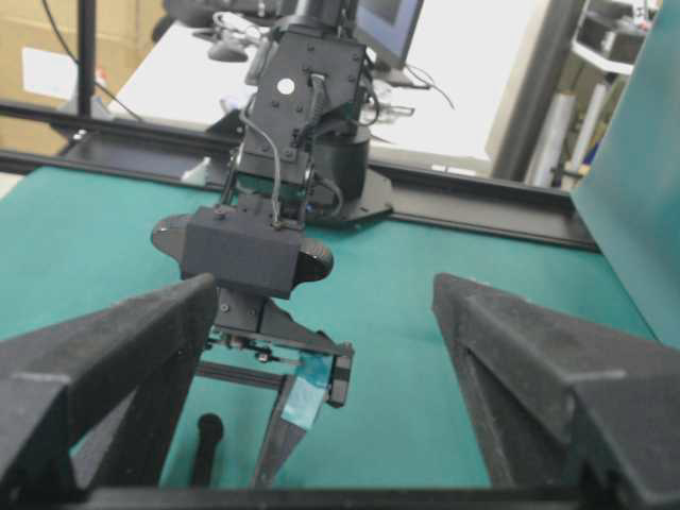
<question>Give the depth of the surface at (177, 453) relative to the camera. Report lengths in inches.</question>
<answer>17.7</answer>
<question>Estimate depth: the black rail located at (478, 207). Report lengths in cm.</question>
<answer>93.1</answer>
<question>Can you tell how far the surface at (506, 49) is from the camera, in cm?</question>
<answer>305.0</answer>
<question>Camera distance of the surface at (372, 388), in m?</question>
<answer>0.546</answer>
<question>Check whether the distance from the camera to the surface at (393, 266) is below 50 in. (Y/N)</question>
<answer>Y</answer>
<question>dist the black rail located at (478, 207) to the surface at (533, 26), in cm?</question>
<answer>233.7</answer>
